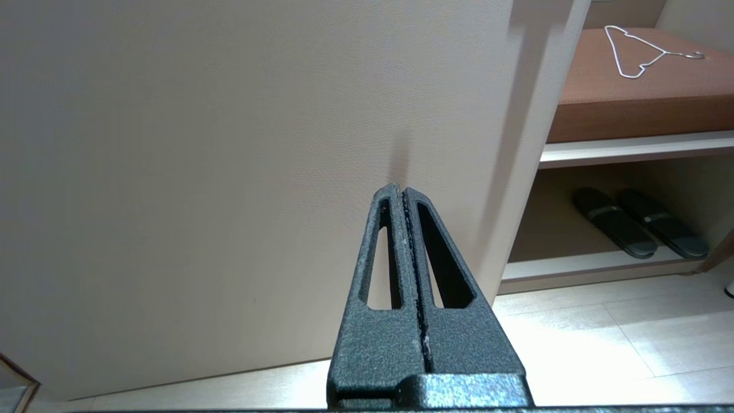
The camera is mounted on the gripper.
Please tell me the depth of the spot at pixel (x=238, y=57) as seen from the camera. around 16.2 in
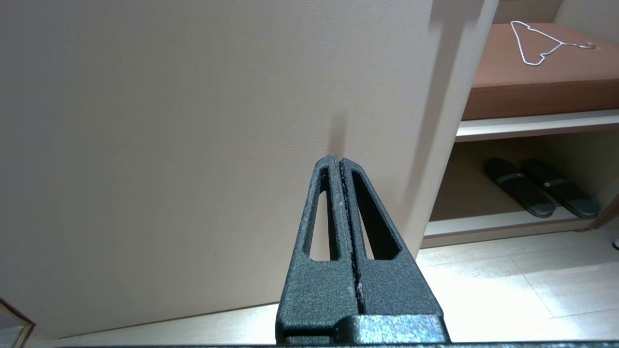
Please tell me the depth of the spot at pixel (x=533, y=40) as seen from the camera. around 35.8 in
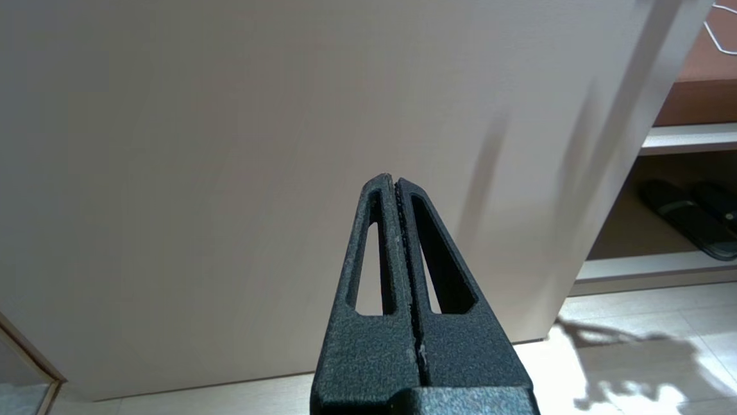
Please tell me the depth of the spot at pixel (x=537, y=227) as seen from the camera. around 26.2 in
